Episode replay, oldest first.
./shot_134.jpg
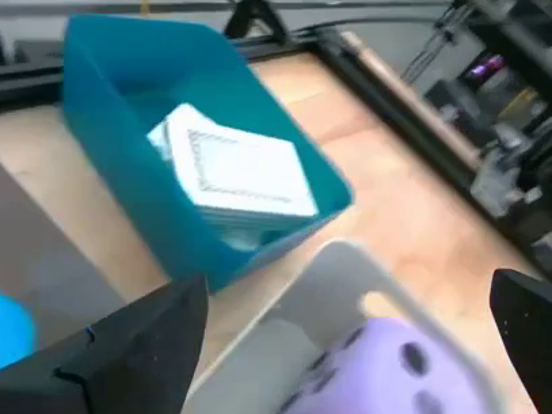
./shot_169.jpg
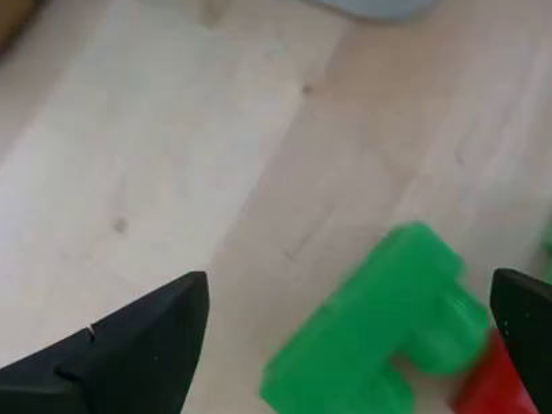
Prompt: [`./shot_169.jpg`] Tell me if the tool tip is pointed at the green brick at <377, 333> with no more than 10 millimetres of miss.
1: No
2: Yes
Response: 1

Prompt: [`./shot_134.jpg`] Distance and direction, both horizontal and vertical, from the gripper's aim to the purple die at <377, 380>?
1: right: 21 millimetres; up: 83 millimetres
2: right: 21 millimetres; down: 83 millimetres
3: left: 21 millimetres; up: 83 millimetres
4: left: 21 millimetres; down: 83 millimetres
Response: 2

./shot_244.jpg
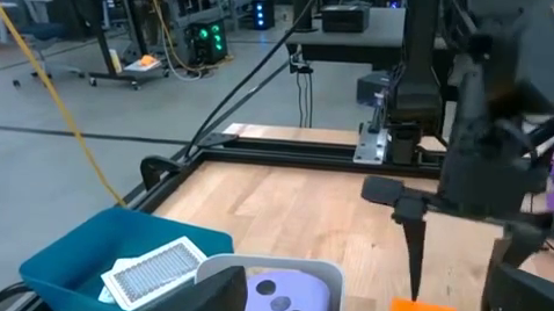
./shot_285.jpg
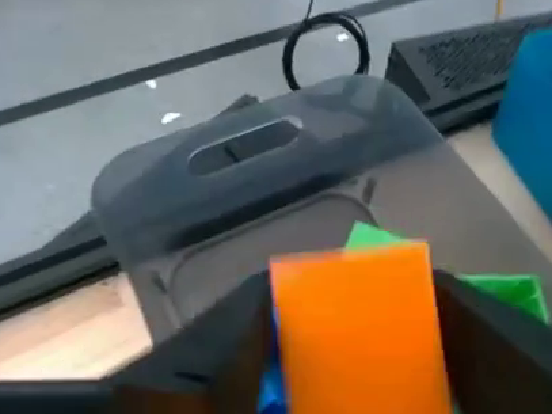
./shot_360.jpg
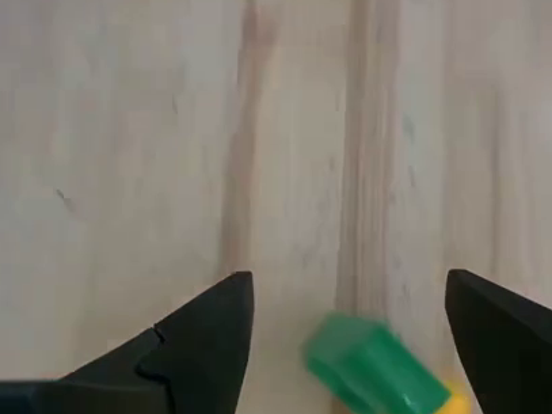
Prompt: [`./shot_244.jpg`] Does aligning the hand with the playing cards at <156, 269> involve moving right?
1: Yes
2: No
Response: 2

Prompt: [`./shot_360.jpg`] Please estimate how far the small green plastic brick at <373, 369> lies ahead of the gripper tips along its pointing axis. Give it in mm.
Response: 10 millimetres

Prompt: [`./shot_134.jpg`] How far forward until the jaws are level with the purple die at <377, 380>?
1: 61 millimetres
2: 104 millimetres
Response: 1

